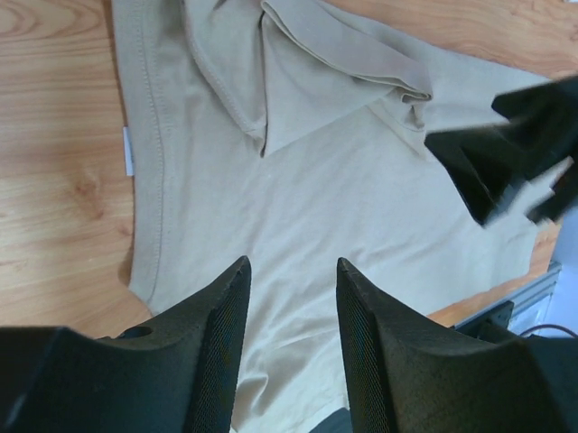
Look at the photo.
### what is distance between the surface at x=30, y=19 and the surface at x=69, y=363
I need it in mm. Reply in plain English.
A string stretched from the surface at x=30, y=19 to the surface at x=69, y=363 would measure 212 mm.

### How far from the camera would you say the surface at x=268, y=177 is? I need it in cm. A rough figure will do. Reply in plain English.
The surface at x=268, y=177 is at a depth of 28 cm.

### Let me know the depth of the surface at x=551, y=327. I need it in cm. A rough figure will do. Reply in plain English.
The surface at x=551, y=327 sits 78 cm from the camera.

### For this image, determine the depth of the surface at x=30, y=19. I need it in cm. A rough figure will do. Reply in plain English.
The surface at x=30, y=19 sits 18 cm from the camera.

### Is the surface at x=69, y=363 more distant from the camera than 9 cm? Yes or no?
No.

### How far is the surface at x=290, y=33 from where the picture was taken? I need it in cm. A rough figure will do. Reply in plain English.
From the viewpoint of this photo, the surface at x=290, y=33 is 23 cm away.

